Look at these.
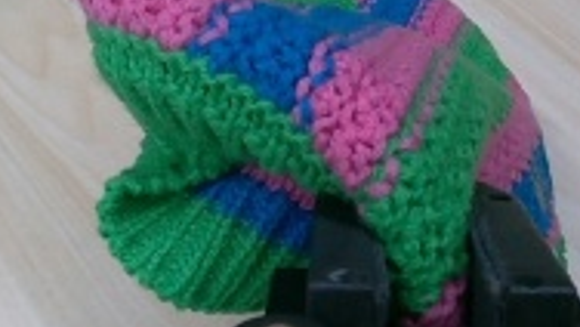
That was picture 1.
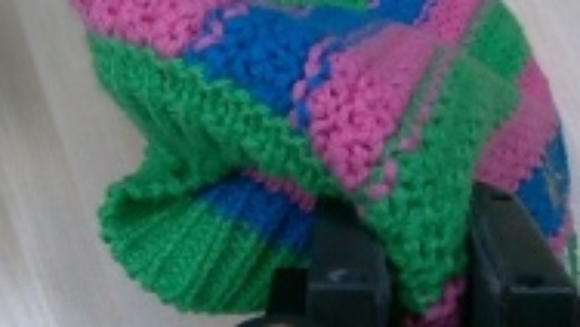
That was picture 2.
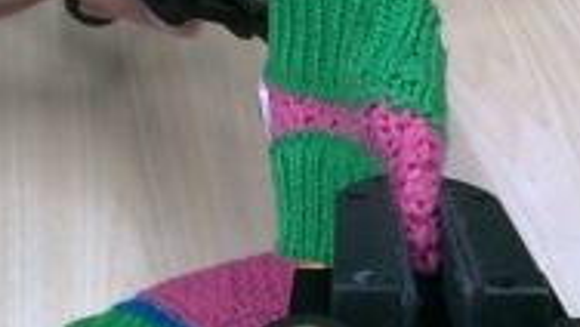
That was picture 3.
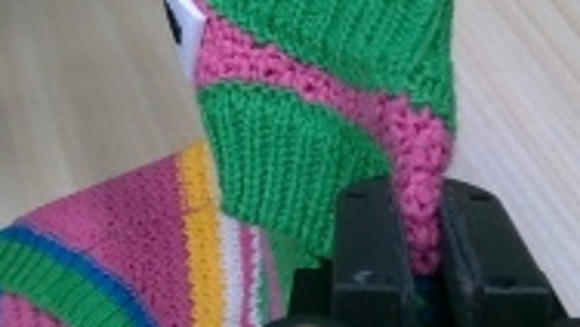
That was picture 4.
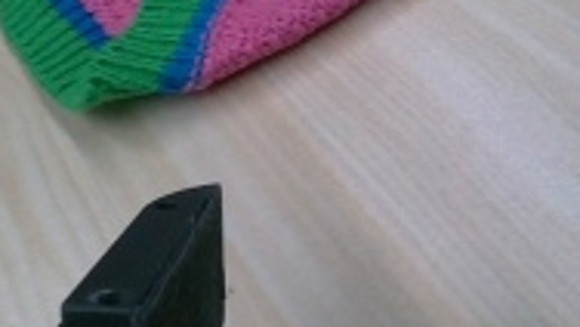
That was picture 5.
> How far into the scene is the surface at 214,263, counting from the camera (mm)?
92
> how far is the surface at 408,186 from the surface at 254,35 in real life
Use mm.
54
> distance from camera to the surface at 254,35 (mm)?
164
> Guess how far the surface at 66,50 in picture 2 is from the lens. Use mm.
232
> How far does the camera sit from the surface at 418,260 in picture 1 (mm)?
80
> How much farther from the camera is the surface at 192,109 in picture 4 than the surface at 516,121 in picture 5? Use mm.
143
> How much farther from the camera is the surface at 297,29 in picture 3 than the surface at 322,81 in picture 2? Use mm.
55
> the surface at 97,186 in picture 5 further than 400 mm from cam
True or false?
false
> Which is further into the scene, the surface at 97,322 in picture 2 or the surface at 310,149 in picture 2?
surface at 97,322 in picture 2
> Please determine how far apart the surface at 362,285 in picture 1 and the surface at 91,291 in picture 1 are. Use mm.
186
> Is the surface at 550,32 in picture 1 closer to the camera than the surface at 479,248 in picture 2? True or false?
false
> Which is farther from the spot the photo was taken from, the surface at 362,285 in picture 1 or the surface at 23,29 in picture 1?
surface at 23,29 in picture 1
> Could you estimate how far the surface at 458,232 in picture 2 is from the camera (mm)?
81
